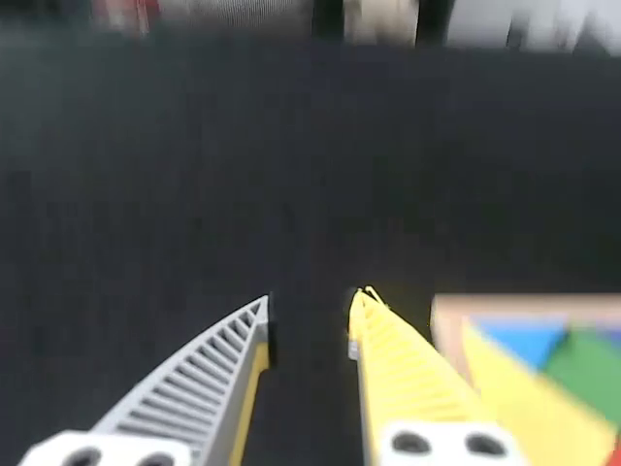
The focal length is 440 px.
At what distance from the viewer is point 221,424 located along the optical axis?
8.1cm

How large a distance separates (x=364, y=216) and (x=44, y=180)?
0.587ft

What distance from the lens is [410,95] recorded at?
29.7 centimetres

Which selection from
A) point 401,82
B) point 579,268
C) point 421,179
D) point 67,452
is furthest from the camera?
point 401,82

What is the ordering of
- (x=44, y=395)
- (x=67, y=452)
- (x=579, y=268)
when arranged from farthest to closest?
(x=579, y=268) → (x=44, y=395) → (x=67, y=452)

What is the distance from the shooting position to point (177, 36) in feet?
1.11

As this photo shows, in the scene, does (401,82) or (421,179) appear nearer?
(421,179)

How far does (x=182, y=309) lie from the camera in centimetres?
20.1

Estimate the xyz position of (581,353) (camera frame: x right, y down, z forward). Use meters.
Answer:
(0.118, 0.053, 0.185)

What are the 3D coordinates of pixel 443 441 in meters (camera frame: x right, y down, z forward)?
(0.023, 0.035, 0.072)

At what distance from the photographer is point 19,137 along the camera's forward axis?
26.8 centimetres

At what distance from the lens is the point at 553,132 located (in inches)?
10.83

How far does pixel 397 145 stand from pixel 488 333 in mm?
124

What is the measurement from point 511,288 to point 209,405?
170 millimetres

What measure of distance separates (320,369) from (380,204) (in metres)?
0.10

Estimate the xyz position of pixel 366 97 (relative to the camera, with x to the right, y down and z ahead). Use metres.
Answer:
(0.044, -0.087, 0.296)

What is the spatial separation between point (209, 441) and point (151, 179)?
19.7 centimetres

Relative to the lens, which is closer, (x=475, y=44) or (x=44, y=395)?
(x=44, y=395)

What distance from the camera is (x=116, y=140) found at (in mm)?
267

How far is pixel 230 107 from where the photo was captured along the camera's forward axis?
11.32 inches

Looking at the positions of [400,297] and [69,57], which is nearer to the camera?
[400,297]

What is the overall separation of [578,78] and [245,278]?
0.27 m

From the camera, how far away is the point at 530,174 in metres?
0.25
